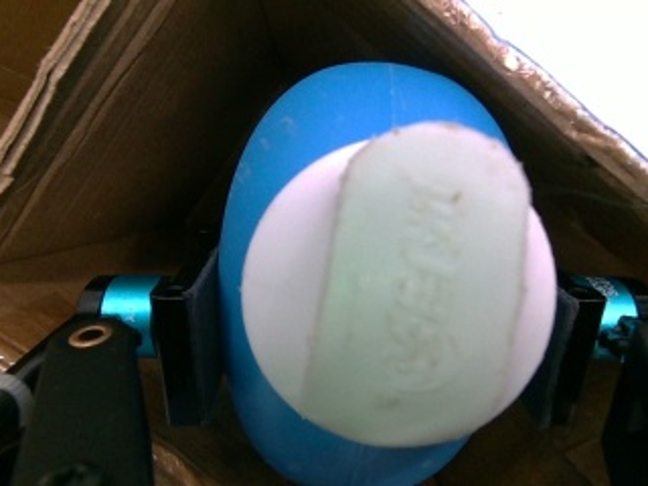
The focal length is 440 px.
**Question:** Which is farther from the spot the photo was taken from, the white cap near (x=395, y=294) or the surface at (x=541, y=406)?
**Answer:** the surface at (x=541, y=406)

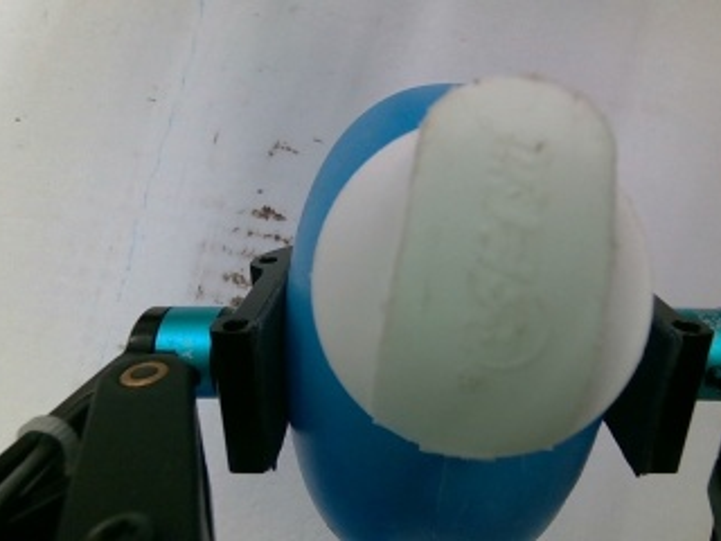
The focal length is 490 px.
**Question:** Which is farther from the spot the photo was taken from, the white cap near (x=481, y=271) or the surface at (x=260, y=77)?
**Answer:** the surface at (x=260, y=77)

